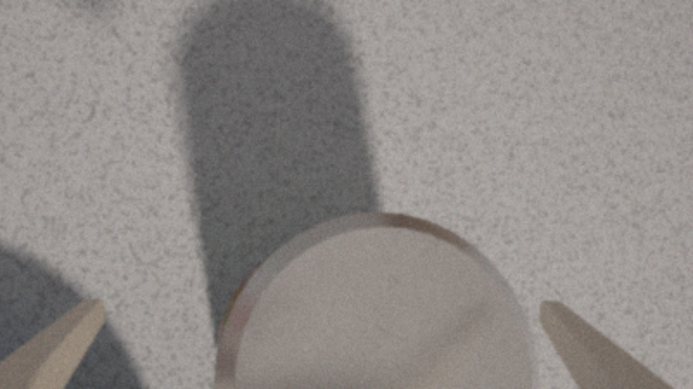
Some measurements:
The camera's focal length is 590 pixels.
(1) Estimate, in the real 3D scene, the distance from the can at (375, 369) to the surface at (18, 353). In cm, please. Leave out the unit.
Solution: 6.9
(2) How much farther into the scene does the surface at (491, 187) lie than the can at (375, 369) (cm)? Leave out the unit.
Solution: 13.4
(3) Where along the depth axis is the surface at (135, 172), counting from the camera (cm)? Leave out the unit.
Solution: 22.9
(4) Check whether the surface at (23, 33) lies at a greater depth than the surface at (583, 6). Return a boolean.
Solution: false
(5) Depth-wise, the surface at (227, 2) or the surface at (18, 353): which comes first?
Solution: surface at (18, 353)
